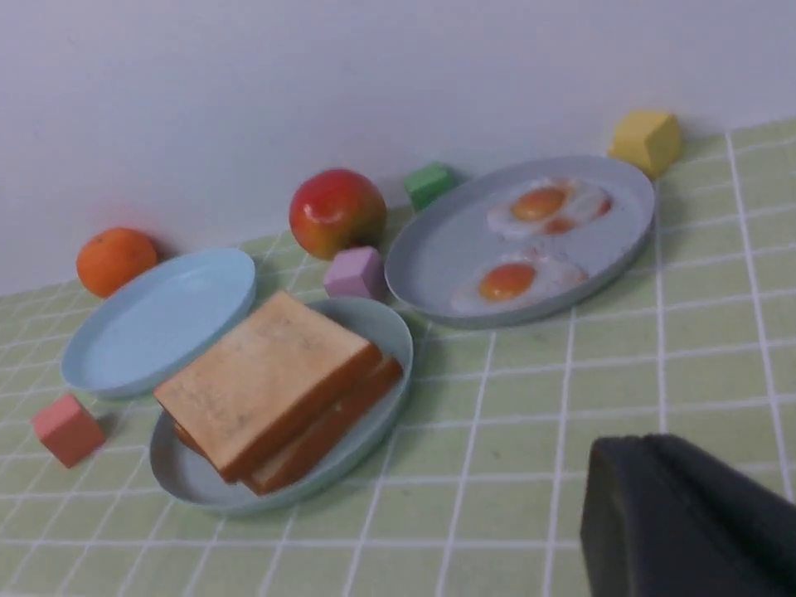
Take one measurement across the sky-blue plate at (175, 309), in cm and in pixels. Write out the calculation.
Actual size ≈ 18.7 cm
Opposite edges: (72, 386), (249, 256)
Apparent size = √((249 − 72)² + (386 − 256)²) = 220 px
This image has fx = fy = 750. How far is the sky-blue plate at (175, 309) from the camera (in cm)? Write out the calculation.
Depth = focal length × actual size ÷ apparent size = 750 × 18.7 ÷ 220 = 63.8 cm
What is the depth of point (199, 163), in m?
0.704
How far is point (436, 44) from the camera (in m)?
0.564
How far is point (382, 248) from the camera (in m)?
0.616
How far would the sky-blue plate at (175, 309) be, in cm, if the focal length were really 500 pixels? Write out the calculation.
Depth = focal length × actual size ÷ apparent size = 500 × 18.7 ÷ 220 = 42.5 cm
